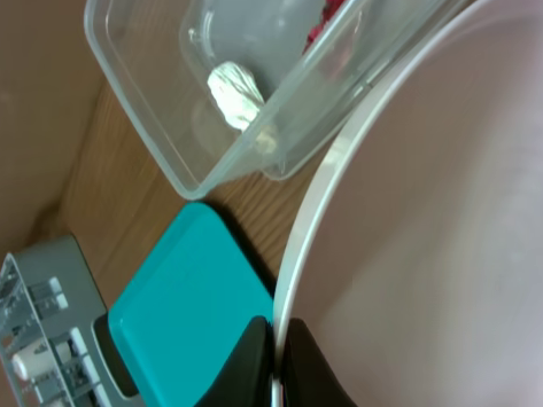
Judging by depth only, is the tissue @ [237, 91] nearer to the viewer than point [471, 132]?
no
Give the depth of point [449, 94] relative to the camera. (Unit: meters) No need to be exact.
0.11 meters
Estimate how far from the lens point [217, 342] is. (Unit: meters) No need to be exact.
0.47 meters
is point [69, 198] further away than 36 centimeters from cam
yes
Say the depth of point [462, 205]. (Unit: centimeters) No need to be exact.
13 centimeters
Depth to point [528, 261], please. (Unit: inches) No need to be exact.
6 inches
